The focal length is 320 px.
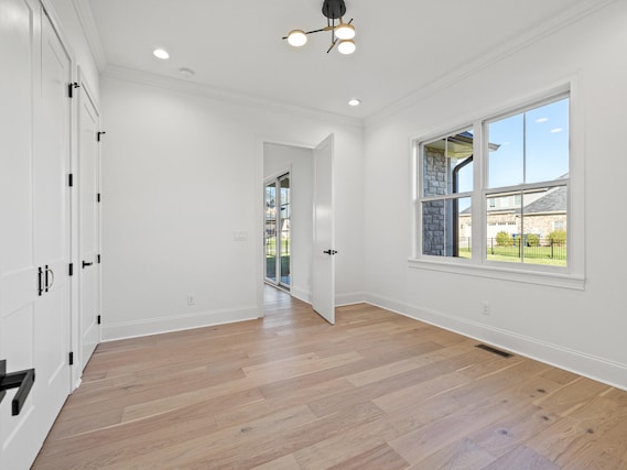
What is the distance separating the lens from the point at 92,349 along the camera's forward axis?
119 inches

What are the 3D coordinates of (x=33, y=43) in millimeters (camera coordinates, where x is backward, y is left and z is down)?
(-1665, 1400, -963)

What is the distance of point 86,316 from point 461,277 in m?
3.61

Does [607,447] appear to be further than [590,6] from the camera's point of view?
No

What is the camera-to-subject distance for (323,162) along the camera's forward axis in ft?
13.9

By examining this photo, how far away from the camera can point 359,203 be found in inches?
192

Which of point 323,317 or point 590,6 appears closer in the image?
point 590,6

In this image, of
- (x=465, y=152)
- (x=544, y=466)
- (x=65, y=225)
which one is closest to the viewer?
(x=544, y=466)

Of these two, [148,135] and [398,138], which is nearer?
[148,135]

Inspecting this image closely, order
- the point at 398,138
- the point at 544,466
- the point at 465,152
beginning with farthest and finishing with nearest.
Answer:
1. the point at 398,138
2. the point at 465,152
3. the point at 544,466

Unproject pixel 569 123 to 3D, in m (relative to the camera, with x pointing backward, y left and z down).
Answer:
(-2.54, -2.13, -0.93)

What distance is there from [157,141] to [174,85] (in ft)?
2.26

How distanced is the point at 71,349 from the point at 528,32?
14.4 ft

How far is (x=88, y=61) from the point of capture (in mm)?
2876

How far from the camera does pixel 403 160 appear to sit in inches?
165

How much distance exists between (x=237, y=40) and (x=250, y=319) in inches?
121

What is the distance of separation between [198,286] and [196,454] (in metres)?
2.33

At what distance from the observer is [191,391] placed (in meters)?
2.34

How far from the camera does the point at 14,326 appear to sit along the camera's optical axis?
1478 millimetres

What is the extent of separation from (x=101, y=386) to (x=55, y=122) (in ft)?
6.08

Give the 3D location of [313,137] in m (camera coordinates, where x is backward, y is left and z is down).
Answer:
(-4.53, -0.01, -1.40)

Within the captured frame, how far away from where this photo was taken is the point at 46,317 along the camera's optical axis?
6.09 ft

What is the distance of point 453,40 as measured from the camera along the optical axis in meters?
2.85
